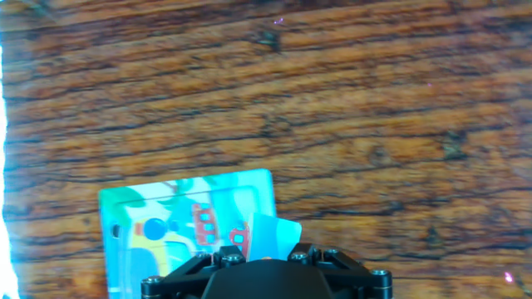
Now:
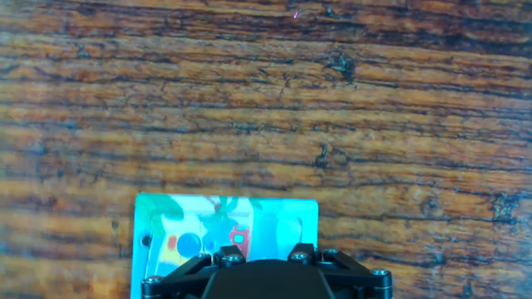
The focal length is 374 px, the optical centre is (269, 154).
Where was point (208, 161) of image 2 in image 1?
[160, 149]
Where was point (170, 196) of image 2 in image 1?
[130, 187]
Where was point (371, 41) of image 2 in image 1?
[289, 10]
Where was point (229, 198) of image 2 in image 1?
[185, 179]
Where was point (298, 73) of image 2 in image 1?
[228, 54]
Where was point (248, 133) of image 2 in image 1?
[192, 117]
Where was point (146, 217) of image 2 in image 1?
[112, 209]
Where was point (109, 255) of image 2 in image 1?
[84, 249]
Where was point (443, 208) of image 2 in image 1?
[391, 155]
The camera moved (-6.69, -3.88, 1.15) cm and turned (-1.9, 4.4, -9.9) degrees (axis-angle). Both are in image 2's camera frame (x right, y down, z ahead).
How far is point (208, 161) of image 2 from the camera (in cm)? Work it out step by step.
Same point in image 1: (160, 149)
Lens distortion: small
Without the rotation = (160, 149) rotated by (1.9, -4.4, 9.9) degrees = (132, 115)
Parallax in x = 132 - 208 = -76 px
Pixels from centre = 132 - 269 = -137 px
Depth = (focal length · move right - pixels from centre · move ahead) / parallax = (374 · (-6.69) - (-137) · 1.15) / (-76) = (-2502.06 - (-157.55)) / (-76) = -2344.51 / (-76) = 30.8 cm
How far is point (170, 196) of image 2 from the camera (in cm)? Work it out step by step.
Same point in image 1: (130, 187)
Lens distortion: small
Without the rotation = (130, 187) rotated by (1.9, -4.4, 9.9) degrees = (94, 148)
Parallax in x = 94 - 170 = -76 px
Pixels from centre = 94 - 269 = -175 px
Depth = (focal length · move right - pixels from centre · move ahead) / parallax = (374 · (-6.69) - (-175) · 1.15) / (-76) = (-2502.06 - (-201.25)) / (-76) = -2300.81 / (-76) = 30.3 cm
